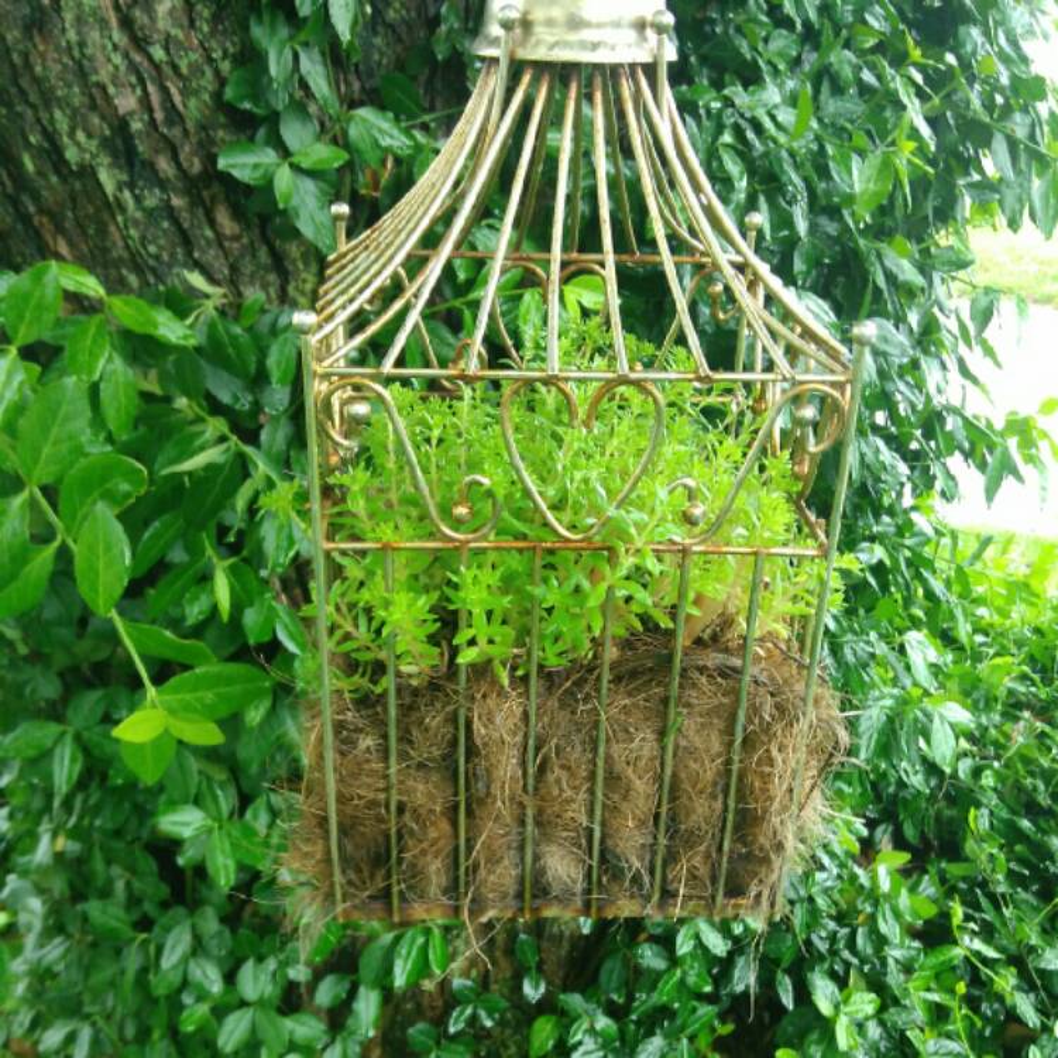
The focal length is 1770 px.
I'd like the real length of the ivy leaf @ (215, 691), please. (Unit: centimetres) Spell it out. Five centimetres
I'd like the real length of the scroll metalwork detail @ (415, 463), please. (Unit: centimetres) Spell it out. Eight centimetres
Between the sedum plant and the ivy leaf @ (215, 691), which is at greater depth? The ivy leaf
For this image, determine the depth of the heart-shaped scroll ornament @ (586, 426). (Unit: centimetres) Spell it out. Seventy centimetres
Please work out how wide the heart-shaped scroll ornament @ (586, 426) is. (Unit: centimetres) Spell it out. Six centimetres
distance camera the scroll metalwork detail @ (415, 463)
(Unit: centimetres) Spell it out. Sixty-six centimetres
